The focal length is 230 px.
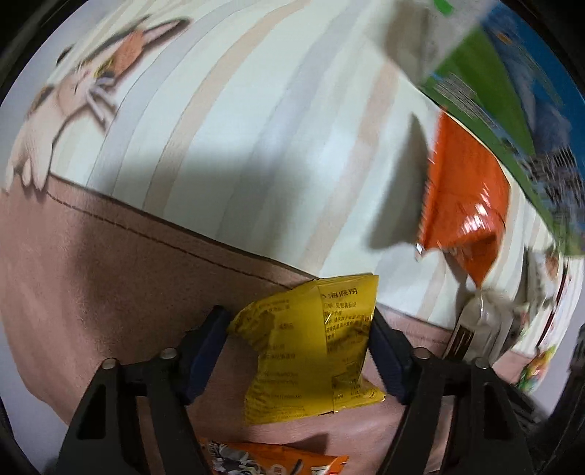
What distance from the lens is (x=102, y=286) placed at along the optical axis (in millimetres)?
96

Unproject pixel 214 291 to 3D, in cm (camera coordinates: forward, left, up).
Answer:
(11.0, 4.1, -2.2)

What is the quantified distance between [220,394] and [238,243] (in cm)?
9.9

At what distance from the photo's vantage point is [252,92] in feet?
0.32

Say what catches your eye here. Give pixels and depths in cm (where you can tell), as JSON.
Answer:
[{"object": "orange packet", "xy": [464, 186]}, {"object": "orange printed wrapper", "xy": [270, 460]}, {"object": "cloth", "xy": [256, 121], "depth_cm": 10.0}, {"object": "crumpled yellow packet", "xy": [306, 347], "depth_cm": 9.1}]

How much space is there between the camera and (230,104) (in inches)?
3.81

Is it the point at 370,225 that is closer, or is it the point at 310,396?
the point at 310,396

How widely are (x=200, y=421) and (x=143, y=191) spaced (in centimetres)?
15.5

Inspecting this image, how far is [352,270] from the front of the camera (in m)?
0.12

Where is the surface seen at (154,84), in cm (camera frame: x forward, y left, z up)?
(8.6, 8.2, 9.8)

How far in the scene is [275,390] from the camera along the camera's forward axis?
0.09 meters

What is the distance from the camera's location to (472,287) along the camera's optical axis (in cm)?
13.5

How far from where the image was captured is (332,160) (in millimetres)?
107

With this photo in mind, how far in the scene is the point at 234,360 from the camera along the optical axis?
0.386 feet

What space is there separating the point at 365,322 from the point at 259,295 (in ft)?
0.18

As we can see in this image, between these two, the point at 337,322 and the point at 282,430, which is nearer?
the point at 337,322

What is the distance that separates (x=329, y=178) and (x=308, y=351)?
8.3cm

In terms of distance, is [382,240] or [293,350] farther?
[382,240]
